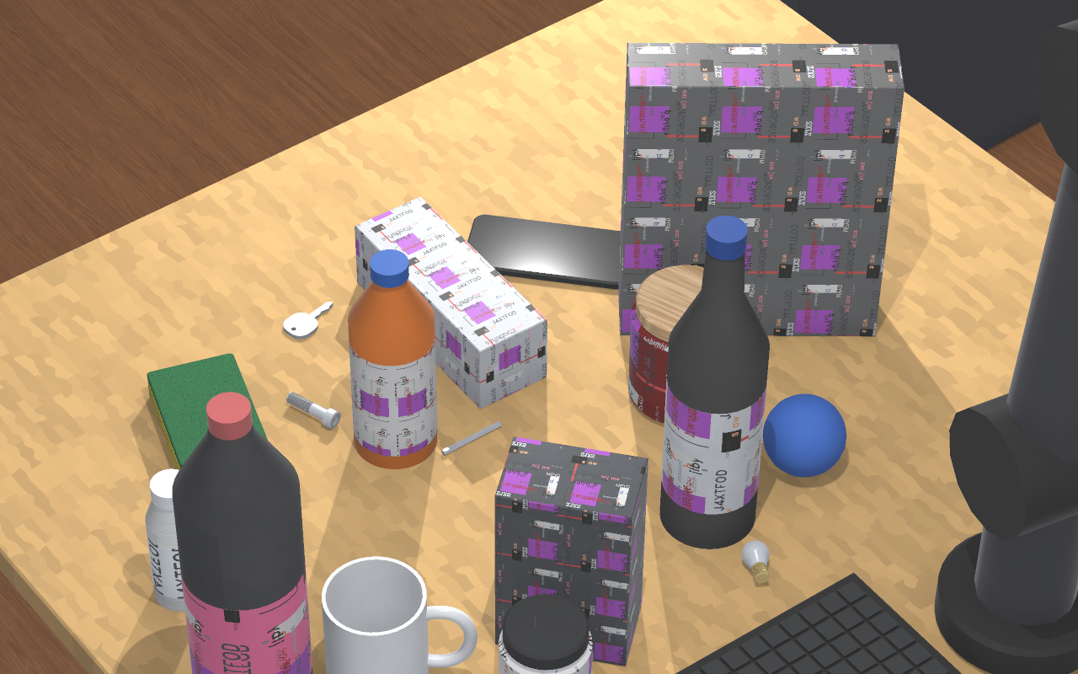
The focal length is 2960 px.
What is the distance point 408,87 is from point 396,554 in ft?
5.934

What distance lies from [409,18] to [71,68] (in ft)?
1.564

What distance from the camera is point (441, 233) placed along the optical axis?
248.5 centimetres

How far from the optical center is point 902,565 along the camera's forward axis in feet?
7.566

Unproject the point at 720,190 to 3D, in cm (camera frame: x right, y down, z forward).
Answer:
(14.6, -11.8, 238.2)

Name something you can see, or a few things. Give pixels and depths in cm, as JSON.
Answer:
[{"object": "phone", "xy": [548, 250], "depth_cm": 255.7}, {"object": "box", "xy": [573, 537], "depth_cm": 214.3}]

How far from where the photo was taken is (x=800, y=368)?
246.5cm

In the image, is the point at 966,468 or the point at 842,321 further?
the point at 842,321

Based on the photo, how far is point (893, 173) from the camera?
7.774 feet

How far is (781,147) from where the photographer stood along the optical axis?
2.351m

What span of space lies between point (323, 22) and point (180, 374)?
179.6 centimetres

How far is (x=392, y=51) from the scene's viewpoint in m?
4.100

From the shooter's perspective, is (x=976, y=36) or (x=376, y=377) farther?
(x=976, y=36)

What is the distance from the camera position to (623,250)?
95.51 inches

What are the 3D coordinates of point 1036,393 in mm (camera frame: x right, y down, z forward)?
(346, 39, 2056)

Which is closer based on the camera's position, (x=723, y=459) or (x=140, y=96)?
(x=723, y=459)

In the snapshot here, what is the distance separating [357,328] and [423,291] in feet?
0.496

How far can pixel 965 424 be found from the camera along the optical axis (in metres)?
2.131
